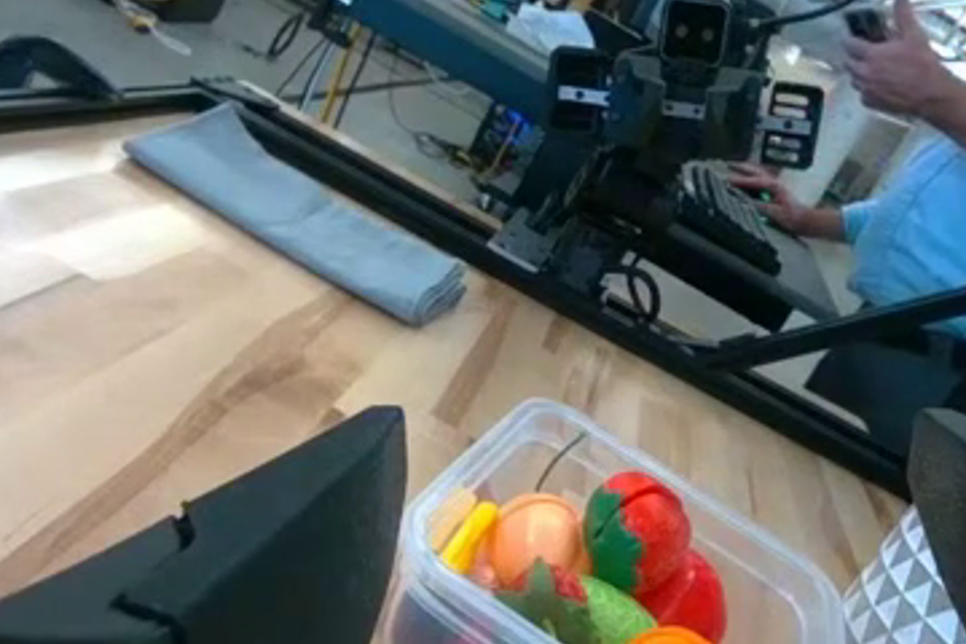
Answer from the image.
> Which sits further from the lens, the grey cloth at column 205, row 154 or the produce at column 634, row 516?
the grey cloth
> How much is the width of the produce at column 634, row 516? (Unit: mm)
44 mm
> which one closer to camera, the blue shirt at column 961, row 218 or the lime-green fruit?
the lime-green fruit
